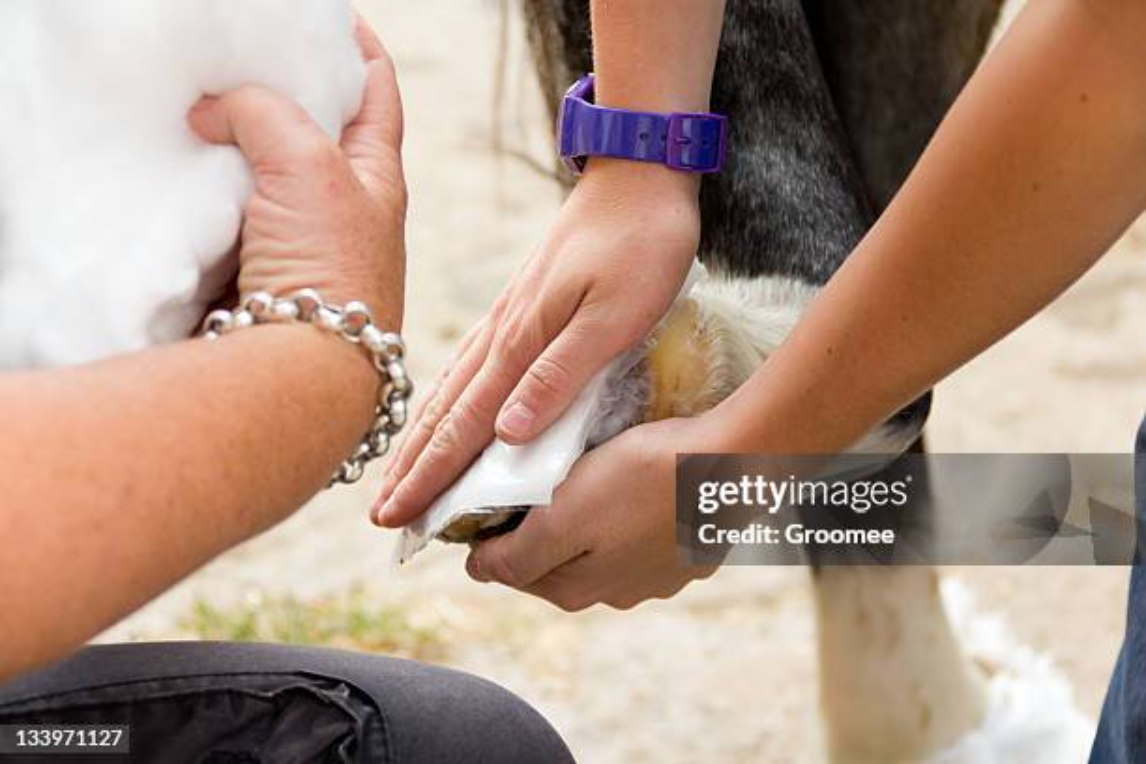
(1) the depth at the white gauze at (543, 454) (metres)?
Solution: Around 0.990 m.
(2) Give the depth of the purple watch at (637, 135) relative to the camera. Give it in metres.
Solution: It's about 1.020 m away.
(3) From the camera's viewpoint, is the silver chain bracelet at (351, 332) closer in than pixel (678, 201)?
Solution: yes
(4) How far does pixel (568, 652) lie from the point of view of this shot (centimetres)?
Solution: I'd estimate 148.0 cm.
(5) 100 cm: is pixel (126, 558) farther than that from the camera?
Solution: no
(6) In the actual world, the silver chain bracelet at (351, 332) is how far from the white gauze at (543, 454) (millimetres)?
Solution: It comes to 148 mm.
